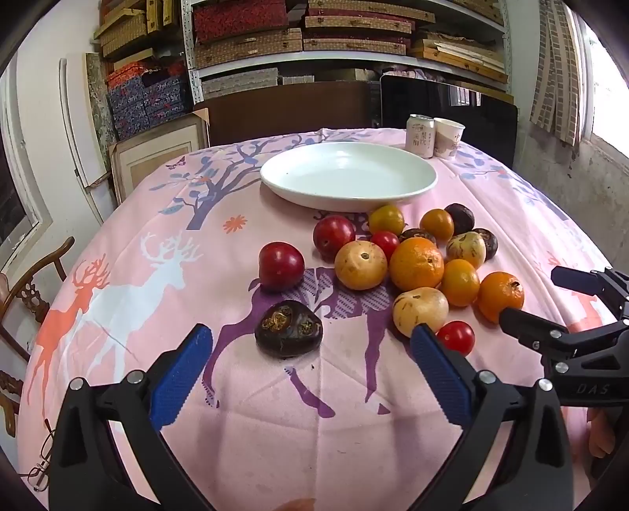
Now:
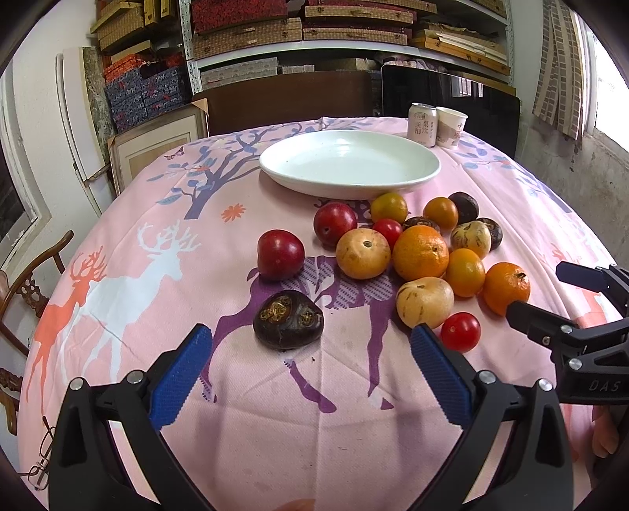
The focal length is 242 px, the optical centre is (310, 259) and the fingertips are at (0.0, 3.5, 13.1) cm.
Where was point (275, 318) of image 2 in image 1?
[276, 327]
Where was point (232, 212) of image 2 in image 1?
[234, 224]
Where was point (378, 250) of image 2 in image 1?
[376, 262]
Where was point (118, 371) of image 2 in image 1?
[122, 376]
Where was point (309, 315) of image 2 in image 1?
[308, 324]
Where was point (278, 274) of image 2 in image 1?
[279, 285]
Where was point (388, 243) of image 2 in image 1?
[386, 254]
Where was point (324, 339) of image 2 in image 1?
[323, 348]
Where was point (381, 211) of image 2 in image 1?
[378, 223]
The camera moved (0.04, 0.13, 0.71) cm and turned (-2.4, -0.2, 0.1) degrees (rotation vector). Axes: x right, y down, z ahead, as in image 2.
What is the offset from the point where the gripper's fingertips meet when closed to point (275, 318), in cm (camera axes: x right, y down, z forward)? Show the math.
Match in image 1: (276, 327)
Lens distortion: small
With the camera's turn undone = (276, 327) rotated by (2.4, 0.2, -0.1) degrees = (277, 316)
Shift in x = 277 - 275 = 2 px, too small to triangulate
Estimated depth: about 15.3 cm
Right of the camera = (x - centre x) * depth / focal length = (275 - 310) * 15.3 / 242 = -2.2 cm
Down from the camera = (y - centre y) * depth / focal length = (318 - 259) * 15.3 / 242 = 3.7 cm
From the fingertips = (right, down, depth) - fingertips = (-2.2, 3.7, 15.3) - (0.0, 3.5, 13.1) = (-2.2, 0.2, 2.2) cm
If I closed now, would that point be between the fingertips? no
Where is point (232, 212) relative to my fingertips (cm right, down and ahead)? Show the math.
Match in image 1: (234, 224)
Lens distortion: small
With the camera's turn undone = (234, 224) rotated by (2.4, 0.2, -0.1) degrees = (234, 214)
Shift in x = 234 - 232 = 2 px, too small to triangulate
Estimated depth: about 28.3 cm
Right of the camera: about -9.6 cm
Down from the camera: about -5.7 cm
From the fingertips = (right, down, depth) - fingertips = (-9.6, -5.7, 28.3) - (0.0, 3.5, 13.1) = (-9.6, -9.2, 15.2) cm
If I closed now, would that point be between the fingertips? no
